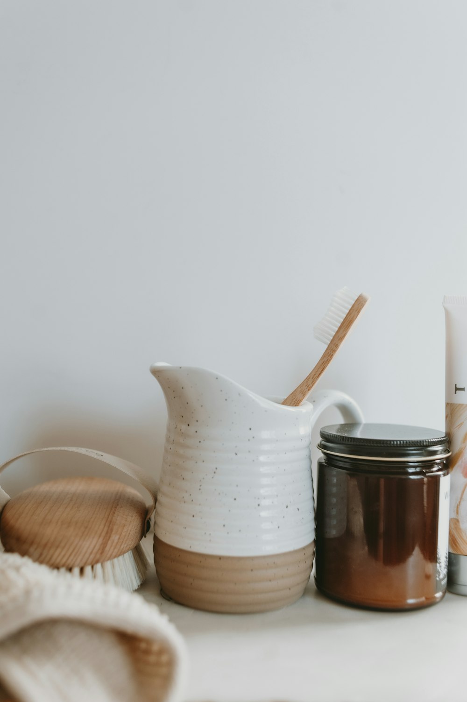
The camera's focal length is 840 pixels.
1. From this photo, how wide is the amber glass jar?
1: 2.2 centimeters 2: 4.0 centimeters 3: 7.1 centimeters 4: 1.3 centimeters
3
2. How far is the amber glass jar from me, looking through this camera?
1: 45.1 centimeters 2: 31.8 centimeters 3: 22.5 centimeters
1
